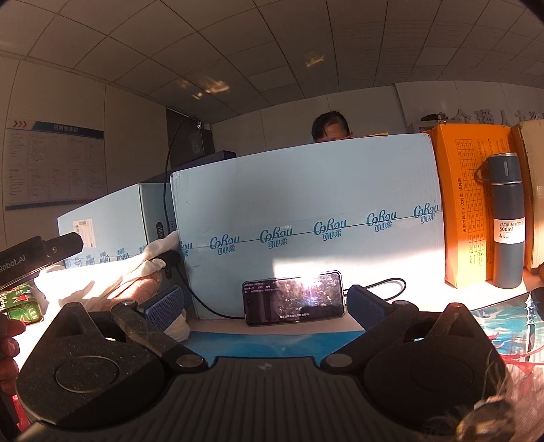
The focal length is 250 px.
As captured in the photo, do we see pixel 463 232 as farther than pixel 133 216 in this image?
No

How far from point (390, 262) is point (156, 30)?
8.310 feet

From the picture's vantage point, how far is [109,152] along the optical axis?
7.667 feet

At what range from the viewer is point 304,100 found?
3.891 metres

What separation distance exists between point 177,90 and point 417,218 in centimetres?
344.7

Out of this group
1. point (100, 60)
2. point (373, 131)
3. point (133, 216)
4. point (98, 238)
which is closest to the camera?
point (133, 216)

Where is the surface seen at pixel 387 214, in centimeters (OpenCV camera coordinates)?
(20.5, -2.1, 38.1)

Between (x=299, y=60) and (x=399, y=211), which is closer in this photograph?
(x=399, y=211)

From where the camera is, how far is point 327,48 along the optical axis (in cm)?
239.3

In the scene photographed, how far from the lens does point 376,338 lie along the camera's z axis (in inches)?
2.64

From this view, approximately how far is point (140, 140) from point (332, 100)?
3.029 metres

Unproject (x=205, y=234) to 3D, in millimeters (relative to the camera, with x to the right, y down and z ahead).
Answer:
(-98, 14, 431)

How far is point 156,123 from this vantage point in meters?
3.130

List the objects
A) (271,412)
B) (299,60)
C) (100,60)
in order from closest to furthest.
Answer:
(271,412)
(100,60)
(299,60)

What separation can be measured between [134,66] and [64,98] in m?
0.851

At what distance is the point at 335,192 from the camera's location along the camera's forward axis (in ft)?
1.287

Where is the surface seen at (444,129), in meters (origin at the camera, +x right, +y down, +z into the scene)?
(0.312, -0.168, 0.330)

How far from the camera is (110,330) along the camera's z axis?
0.254 feet

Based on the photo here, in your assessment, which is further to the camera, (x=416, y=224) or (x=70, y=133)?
(x=70, y=133)

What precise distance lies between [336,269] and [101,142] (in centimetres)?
276.9

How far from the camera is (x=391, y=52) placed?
7.841 feet

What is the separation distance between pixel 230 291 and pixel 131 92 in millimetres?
3293

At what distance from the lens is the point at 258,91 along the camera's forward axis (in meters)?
3.455
